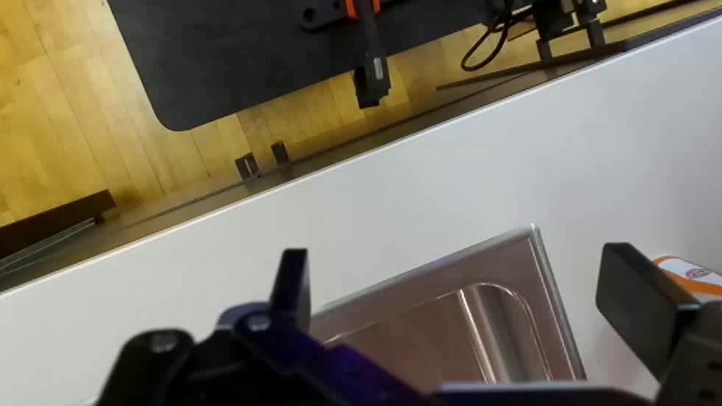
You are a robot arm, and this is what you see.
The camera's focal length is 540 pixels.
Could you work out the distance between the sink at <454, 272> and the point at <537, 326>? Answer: About 9.2 centimeters.
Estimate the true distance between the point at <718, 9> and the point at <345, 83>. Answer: I get 83.8 centimeters.
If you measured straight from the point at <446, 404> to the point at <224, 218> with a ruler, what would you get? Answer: Somewhere around 38.5 centimeters.
